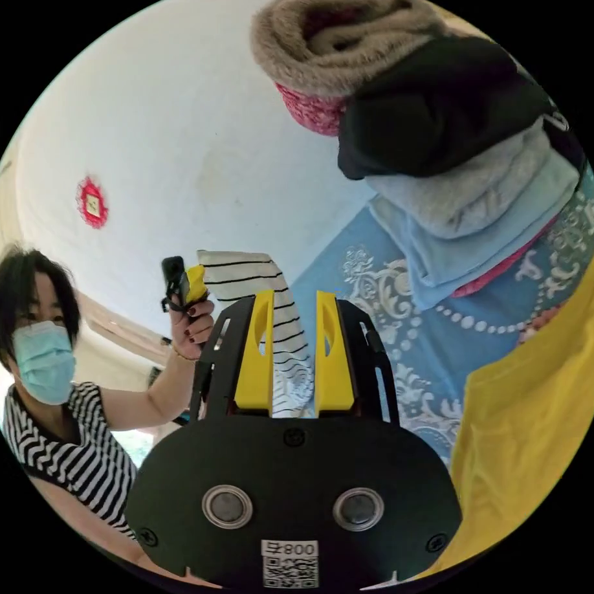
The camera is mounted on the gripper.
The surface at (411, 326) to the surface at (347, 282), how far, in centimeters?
That's roughly 21.9 cm.
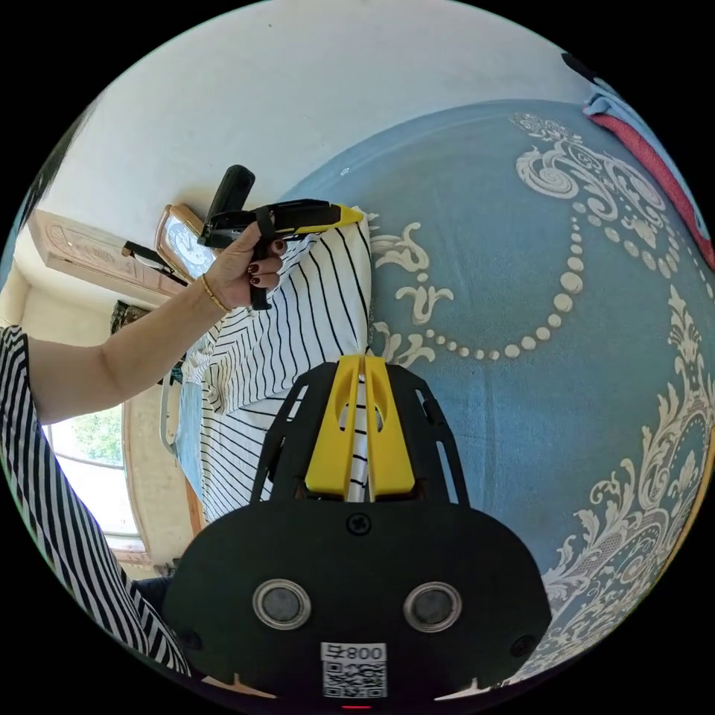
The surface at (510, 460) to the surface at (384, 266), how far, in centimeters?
That's roughly 20.7 cm.
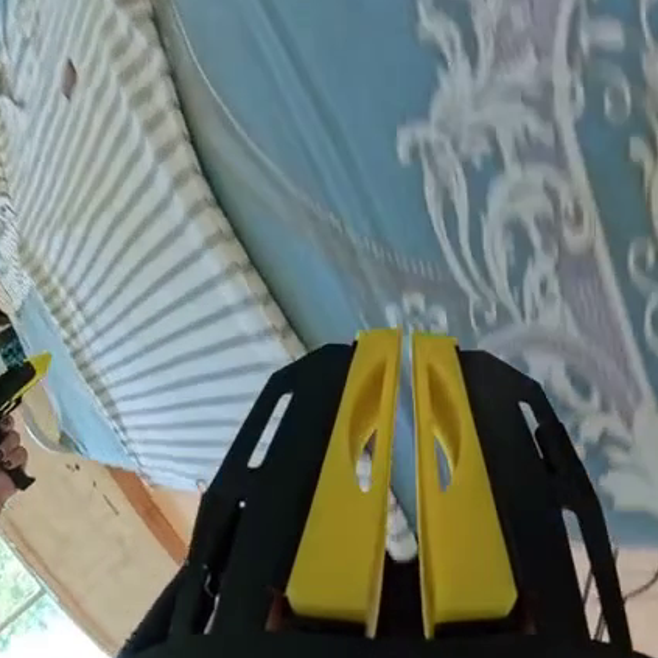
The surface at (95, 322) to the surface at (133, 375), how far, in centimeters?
That's roughly 6.2 cm.
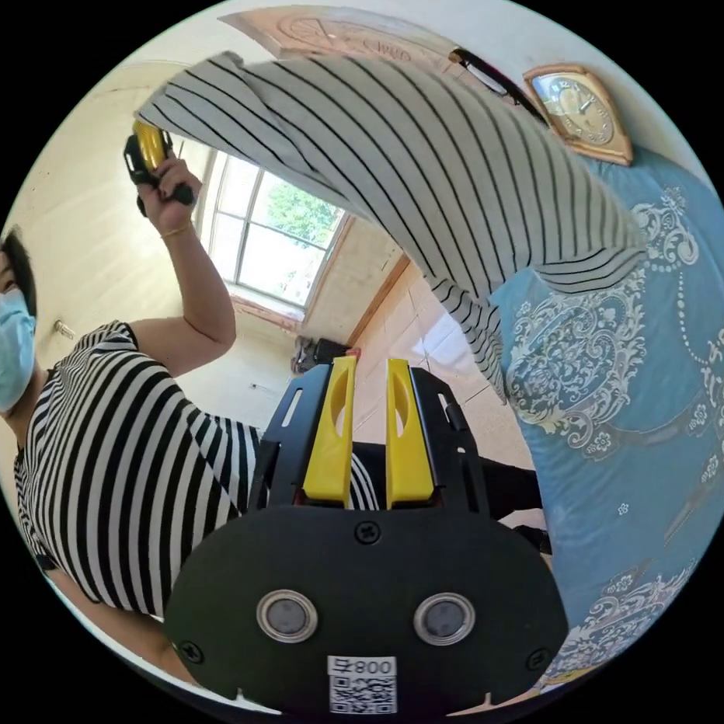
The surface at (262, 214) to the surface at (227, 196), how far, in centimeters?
That's roughly 66.0 cm.
